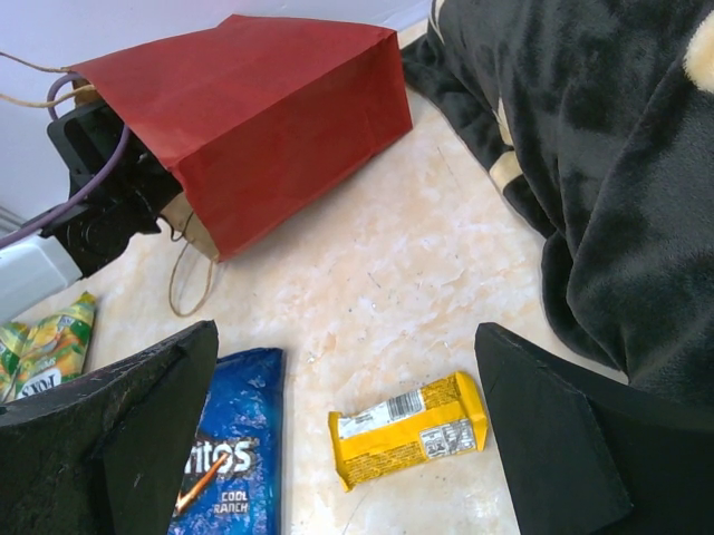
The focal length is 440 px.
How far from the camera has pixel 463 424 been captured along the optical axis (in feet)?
1.095

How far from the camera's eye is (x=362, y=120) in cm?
45.5

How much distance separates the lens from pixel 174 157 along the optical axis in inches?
13.41

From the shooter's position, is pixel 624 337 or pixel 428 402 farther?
pixel 428 402

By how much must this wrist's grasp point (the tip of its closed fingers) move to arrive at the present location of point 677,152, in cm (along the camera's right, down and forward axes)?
(14.6, -7.3, 4.2)

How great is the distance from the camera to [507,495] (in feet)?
1.031

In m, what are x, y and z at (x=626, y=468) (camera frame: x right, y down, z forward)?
(0.044, 0.032, 0.070)

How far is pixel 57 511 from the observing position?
0.069 m

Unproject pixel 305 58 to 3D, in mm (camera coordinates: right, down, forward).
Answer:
(-50, -206, 420)

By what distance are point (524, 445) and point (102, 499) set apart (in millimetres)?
94

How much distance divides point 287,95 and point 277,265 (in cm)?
20.3

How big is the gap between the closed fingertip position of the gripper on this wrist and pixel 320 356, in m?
0.295

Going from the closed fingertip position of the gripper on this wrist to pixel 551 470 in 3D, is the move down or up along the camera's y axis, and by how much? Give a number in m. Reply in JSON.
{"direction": "down", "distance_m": 0.024}

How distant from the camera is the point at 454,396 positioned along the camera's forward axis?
0.346 meters

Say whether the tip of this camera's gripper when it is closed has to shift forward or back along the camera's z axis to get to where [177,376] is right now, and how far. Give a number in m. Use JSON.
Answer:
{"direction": "back", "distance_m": 0.033}

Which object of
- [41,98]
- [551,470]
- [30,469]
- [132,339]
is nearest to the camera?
[30,469]

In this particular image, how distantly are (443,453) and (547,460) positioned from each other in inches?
10.07

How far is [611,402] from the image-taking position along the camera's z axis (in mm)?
80

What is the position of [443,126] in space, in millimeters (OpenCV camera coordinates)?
(98, -163, 492)

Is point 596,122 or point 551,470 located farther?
point 596,122

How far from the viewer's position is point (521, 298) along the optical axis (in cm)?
37.0

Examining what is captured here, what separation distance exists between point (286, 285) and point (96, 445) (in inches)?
16.45

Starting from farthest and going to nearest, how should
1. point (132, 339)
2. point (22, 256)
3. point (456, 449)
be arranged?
point (132, 339)
point (22, 256)
point (456, 449)

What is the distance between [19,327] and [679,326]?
83.3cm

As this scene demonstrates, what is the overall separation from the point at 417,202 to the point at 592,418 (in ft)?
1.303

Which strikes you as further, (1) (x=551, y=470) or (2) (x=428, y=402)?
(2) (x=428, y=402)

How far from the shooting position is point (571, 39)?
24.9 cm
